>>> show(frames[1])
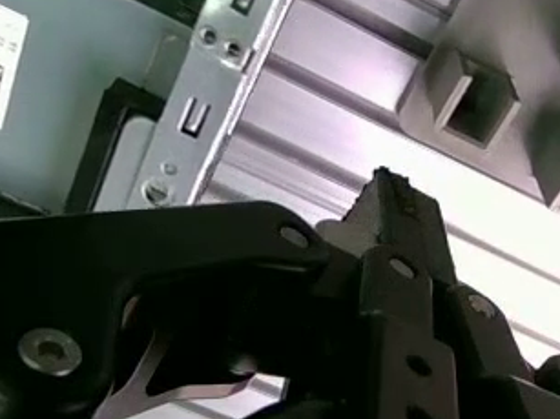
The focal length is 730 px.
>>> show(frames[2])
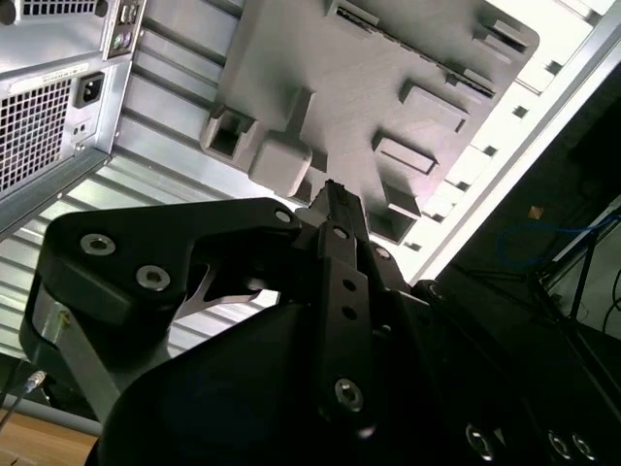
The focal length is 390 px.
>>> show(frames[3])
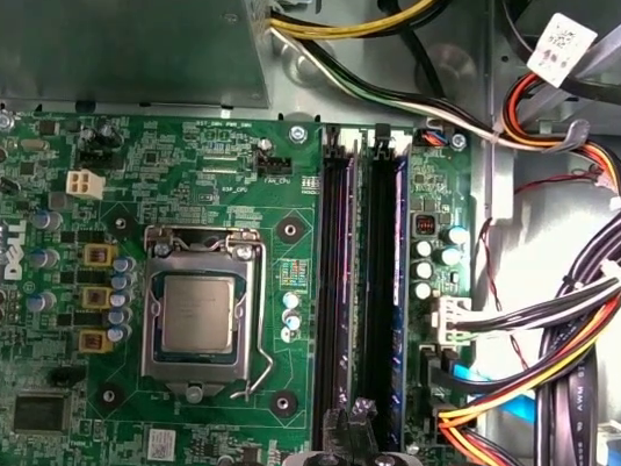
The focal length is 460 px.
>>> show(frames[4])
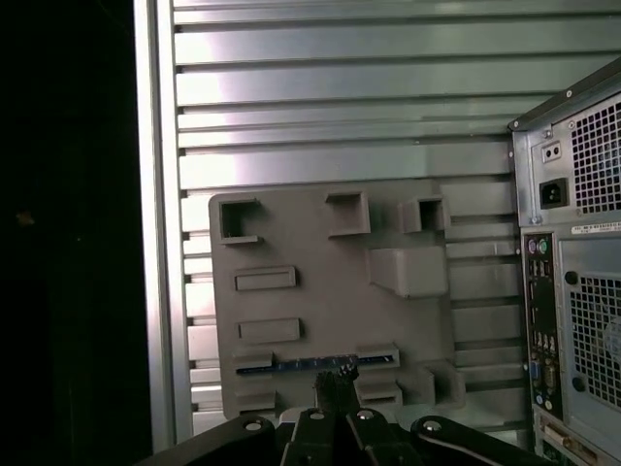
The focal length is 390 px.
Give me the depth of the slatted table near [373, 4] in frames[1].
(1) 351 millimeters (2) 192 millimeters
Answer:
(1) 351 millimeters
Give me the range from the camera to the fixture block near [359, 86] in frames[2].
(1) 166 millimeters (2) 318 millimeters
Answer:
(2) 318 millimeters
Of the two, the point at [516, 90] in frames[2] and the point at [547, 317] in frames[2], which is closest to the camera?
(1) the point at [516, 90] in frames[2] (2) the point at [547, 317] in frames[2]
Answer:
(1) the point at [516, 90] in frames[2]
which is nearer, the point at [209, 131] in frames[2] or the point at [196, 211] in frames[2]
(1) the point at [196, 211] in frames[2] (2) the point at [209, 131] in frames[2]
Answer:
(1) the point at [196, 211] in frames[2]
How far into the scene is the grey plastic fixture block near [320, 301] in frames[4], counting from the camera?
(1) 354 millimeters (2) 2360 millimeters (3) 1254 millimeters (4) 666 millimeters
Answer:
(1) 354 millimeters
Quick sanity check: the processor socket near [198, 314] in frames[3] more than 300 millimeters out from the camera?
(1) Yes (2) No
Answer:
(2) No
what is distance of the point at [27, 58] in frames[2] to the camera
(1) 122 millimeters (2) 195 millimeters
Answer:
(2) 195 millimeters
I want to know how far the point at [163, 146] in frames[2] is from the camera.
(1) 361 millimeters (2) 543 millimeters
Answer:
(1) 361 millimeters
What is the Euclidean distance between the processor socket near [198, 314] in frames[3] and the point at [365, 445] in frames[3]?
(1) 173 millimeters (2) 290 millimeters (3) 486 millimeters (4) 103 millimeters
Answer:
(4) 103 millimeters
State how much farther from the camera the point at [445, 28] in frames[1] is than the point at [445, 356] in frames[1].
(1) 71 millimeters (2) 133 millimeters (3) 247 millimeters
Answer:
(3) 247 millimeters
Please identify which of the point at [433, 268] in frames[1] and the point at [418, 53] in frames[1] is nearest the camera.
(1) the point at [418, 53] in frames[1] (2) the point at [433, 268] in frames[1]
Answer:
(2) the point at [433, 268] in frames[1]
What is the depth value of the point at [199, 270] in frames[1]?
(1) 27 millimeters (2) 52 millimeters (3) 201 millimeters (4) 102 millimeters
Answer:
(4) 102 millimeters
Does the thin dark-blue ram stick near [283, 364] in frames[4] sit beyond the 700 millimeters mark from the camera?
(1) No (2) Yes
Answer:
(1) No
